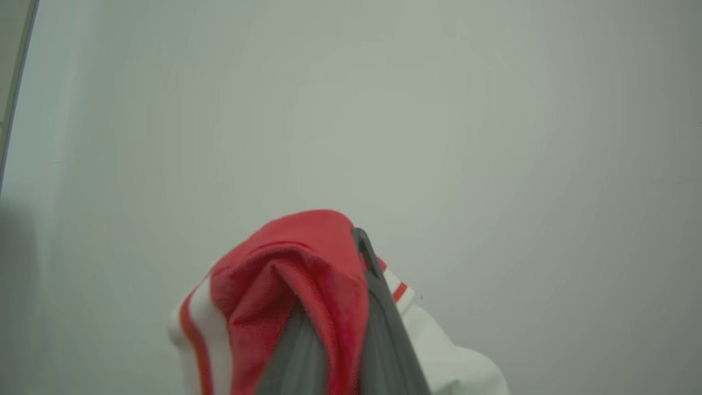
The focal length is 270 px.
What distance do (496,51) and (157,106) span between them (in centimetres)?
62.2

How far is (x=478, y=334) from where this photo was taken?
48.1cm

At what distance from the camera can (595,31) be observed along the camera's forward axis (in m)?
0.447

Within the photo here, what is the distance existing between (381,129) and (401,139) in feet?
0.131

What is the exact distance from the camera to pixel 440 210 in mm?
504

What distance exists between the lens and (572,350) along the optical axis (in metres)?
0.443

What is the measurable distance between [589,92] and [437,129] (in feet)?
0.893

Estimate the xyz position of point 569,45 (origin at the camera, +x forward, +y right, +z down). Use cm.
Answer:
(45.8, 40.5, -31.5)

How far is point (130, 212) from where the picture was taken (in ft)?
1.491

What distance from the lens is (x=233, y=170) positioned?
46.0 cm

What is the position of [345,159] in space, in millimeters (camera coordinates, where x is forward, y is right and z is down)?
(474, -4, -106)

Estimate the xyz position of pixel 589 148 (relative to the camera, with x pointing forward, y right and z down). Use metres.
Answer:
(0.447, 0.426, -0.123)

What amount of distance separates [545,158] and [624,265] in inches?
8.90

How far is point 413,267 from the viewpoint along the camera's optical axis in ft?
1.656

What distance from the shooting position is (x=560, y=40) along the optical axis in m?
0.462

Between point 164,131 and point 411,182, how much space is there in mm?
443

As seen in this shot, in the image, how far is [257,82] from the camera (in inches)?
17.85

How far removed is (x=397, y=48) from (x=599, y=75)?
365mm
